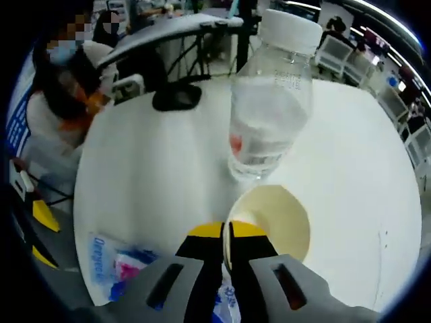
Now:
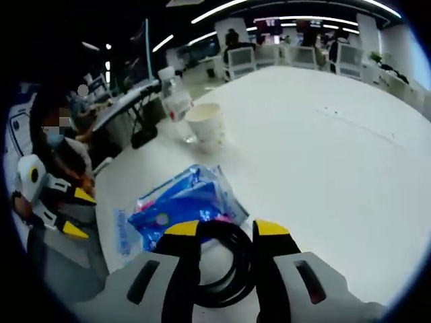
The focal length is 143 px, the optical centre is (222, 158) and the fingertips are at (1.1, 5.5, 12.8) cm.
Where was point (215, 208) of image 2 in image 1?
out of view
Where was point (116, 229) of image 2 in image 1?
[91, 262]
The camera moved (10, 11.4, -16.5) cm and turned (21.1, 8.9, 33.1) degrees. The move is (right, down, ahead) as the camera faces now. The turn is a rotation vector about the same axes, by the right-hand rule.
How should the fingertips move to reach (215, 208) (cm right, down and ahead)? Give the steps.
In image 1: out of view, so can't triangulate
Depth by eye ≈ 16.8 cm
Right of the camera ≈ -0.8 cm
Down from the camera ≈ 6.2 cm
Offset = (right, down, depth) - fingertips = (-0.8, 6.2, 16.8) - (1.1, 5.5, 12.8) = (-1.9, 0.7, 4.0) cm
Between the fingers? no
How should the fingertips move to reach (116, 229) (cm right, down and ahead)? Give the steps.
In image 1: (91, 262)
Lens distortion: too large to triangulate
Depth by eye ≈ 16.1 cm
Right of the camera ≈ -17.1 cm
Down from the camera ≈ 11.6 cm
Offset = (right, down, depth) - fingertips = (-17.1, 11.6, 16.1) - (1.1, 5.5, 12.8) = (-18.2, 6.1, 3.3) cm
Between the fingers? no
